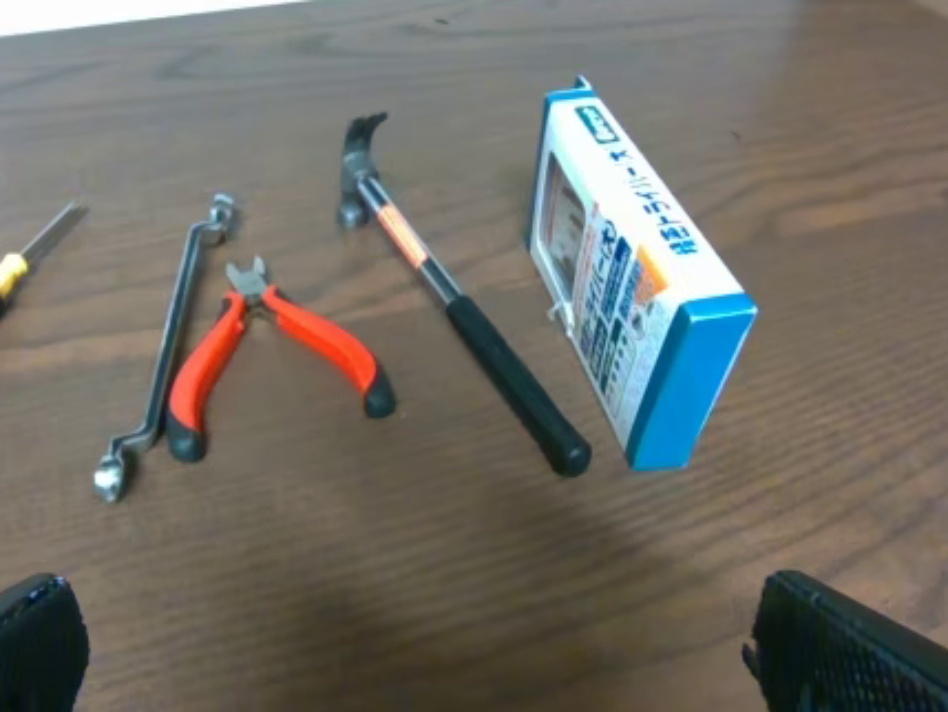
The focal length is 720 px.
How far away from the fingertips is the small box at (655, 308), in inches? 6.1 inches
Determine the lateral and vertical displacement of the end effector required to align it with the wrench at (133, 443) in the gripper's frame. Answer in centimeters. left: 9.9 centimeters and down: 6.0 centimeters
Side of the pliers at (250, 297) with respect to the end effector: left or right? left
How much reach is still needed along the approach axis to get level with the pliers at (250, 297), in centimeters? 21.6 centimeters
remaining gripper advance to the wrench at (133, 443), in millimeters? 152 millimeters
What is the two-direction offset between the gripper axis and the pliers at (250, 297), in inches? left: 2.6 inches and down: 1.0 inches
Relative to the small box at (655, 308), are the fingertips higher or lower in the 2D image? lower
